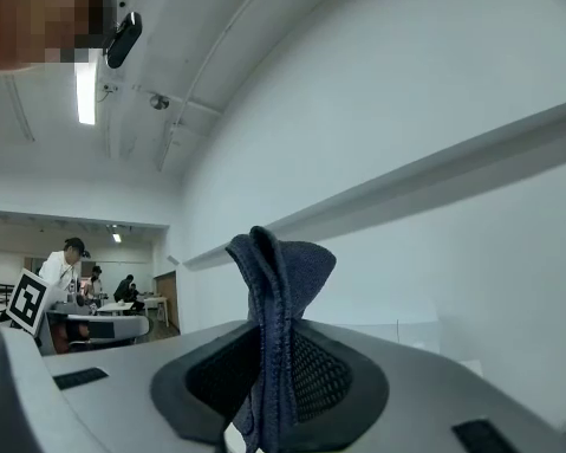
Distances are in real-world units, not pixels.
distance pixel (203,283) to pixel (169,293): 2.57 metres
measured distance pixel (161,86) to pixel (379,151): 2.26 metres
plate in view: No
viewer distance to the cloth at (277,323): 0.09 metres
